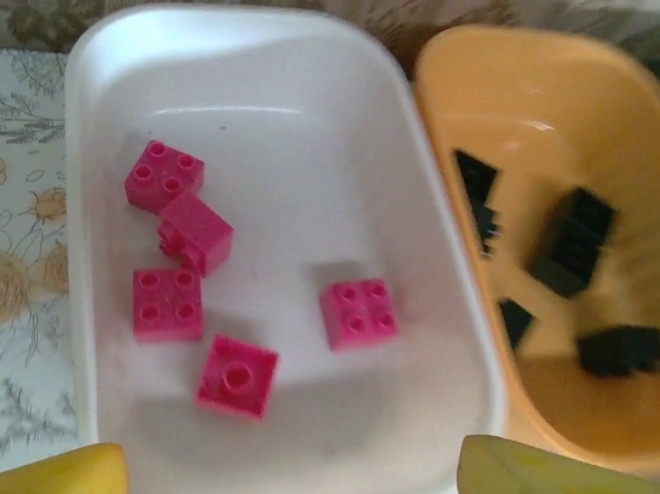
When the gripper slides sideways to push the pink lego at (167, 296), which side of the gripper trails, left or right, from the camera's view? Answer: right
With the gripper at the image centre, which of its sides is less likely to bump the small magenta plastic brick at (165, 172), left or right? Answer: right
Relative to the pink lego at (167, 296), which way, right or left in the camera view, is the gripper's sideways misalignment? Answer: right
